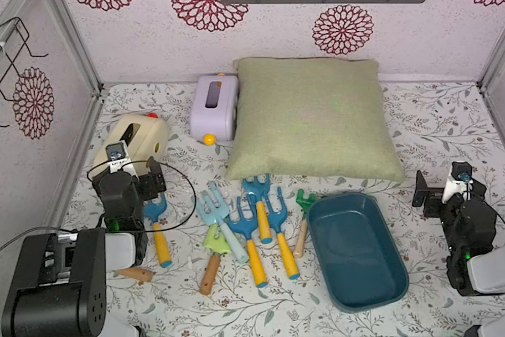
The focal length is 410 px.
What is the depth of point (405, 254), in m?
0.911
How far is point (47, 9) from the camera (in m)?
1.034
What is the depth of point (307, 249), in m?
0.912
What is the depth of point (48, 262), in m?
0.518
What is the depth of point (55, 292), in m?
0.468
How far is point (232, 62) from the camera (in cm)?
122.6
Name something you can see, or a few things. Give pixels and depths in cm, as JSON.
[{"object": "purple toy toaster box", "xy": [214, 118], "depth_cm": 104.8}, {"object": "green square pillow", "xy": [307, 116], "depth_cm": 98.2}]
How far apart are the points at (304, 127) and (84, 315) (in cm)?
62.2
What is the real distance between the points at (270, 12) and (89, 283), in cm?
82.4
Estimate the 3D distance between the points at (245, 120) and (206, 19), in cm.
30.7
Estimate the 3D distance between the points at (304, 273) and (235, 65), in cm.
62.3
